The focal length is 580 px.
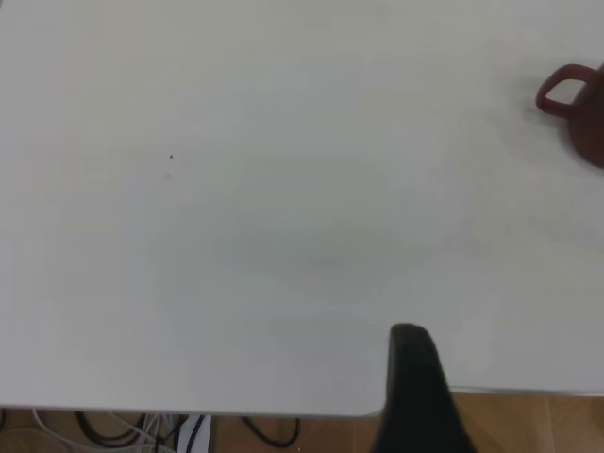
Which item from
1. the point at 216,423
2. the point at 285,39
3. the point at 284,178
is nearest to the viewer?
the point at 284,178

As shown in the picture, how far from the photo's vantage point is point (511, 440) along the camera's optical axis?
1.418m

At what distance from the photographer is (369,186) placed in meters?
0.547

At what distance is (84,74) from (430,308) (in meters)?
0.420

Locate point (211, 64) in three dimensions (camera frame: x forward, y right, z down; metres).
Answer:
(0.606, -0.101, -0.177)

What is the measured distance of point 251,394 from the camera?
471 millimetres

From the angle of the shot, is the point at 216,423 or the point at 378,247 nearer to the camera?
the point at 378,247

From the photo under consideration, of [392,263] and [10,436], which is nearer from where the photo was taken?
[392,263]

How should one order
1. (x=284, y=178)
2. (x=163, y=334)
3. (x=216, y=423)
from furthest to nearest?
(x=216, y=423) → (x=284, y=178) → (x=163, y=334)

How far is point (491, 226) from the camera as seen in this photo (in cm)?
52.9

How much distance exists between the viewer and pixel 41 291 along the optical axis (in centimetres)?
50.8

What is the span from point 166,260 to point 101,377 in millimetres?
110

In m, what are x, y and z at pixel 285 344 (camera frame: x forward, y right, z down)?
(0.487, -0.019, 0.094)

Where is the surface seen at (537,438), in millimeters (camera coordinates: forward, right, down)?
(1419, 556, 499)

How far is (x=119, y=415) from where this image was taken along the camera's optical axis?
148.9 centimetres

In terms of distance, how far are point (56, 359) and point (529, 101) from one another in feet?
1.645

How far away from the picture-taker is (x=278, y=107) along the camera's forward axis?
1.918ft

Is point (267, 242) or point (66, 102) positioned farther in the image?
point (66, 102)

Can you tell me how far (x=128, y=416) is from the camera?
148.3cm

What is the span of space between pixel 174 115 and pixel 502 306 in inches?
14.20

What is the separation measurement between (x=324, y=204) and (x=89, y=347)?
23.9 cm

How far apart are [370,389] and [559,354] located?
6.27 inches

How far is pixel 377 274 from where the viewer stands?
51.2 cm
